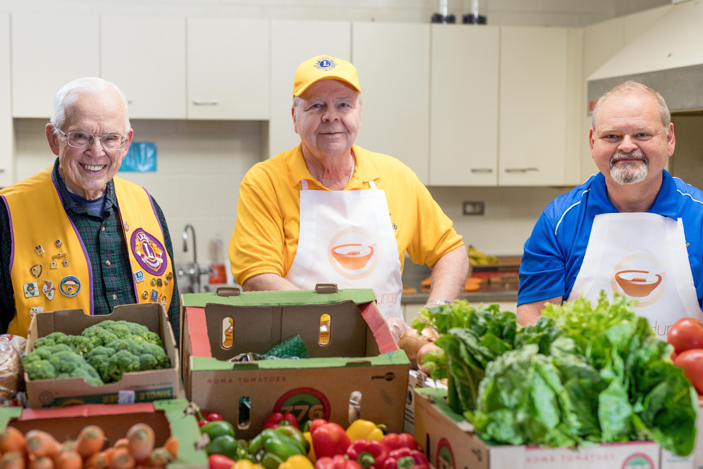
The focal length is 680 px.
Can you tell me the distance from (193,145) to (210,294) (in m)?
2.37

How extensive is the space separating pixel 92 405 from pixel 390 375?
501 mm

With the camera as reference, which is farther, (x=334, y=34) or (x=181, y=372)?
(x=334, y=34)

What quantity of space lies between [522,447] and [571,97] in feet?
10.1

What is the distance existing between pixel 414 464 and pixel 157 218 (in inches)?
44.0

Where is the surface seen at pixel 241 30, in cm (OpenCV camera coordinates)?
(-54, -100, 331)

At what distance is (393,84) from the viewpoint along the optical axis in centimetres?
348

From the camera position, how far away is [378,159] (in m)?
2.07

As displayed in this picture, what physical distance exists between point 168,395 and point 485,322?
538 mm

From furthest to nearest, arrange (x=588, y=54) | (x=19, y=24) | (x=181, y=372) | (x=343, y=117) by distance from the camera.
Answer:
(x=588, y=54) > (x=19, y=24) > (x=343, y=117) > (x=181, y=372)

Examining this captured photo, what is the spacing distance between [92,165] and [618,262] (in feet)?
4.50

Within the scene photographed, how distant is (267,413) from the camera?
118 cm

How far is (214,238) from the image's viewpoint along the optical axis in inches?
147

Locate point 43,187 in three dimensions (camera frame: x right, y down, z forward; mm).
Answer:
(-790, -121, 1716)

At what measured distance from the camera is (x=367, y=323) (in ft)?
4.78

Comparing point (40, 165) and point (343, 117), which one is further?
point (40, 165)

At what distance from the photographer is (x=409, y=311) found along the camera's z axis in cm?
326

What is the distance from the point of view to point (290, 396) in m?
1.18

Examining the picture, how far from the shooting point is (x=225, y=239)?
3.73 metres

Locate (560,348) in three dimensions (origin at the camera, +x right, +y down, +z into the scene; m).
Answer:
(0.32, 0.17, 1.04)

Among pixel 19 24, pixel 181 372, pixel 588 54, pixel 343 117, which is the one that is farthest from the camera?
pixel 588 54

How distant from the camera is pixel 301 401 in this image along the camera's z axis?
3.91 feet

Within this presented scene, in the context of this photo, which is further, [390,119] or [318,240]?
[390,119]
